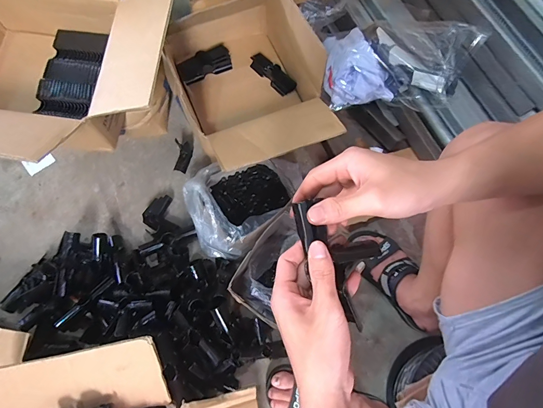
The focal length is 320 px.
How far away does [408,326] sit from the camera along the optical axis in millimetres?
714

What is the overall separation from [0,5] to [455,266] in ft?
3.270

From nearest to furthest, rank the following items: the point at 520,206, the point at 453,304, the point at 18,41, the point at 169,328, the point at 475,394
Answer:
1. the point at 520,206
2. the point at 475,394
3. the point at 453,304
4. the point at 169,328
5. the point at 18,41

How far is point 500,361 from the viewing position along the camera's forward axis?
0.446m

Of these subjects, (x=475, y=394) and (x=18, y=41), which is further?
(x=18, y=41)

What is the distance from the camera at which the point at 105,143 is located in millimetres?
661

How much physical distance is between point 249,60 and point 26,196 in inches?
25.58

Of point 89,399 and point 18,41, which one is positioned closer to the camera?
point 89,399

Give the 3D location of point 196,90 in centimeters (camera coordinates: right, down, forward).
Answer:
(-19.0, -28.5, 81.9)

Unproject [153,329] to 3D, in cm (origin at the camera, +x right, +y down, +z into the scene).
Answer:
(-22.2, 23.4, 60.9)

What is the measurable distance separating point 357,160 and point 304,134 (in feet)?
1.192

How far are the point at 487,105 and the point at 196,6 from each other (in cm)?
76.5

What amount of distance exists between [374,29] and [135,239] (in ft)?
2.470

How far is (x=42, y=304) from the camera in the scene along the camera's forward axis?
688 mm

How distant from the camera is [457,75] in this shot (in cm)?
78.7

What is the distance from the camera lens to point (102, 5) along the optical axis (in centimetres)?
66.1

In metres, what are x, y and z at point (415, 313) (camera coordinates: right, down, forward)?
(0.290, 0.221, 0.655)

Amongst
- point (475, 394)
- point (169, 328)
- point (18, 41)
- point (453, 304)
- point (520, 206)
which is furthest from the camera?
point (18, 41)

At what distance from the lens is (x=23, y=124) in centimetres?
54.4

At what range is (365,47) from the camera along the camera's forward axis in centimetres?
75.3

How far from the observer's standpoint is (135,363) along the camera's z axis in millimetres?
511

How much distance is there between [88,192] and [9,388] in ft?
1.395

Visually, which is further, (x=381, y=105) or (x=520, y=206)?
(x=381, y=105)
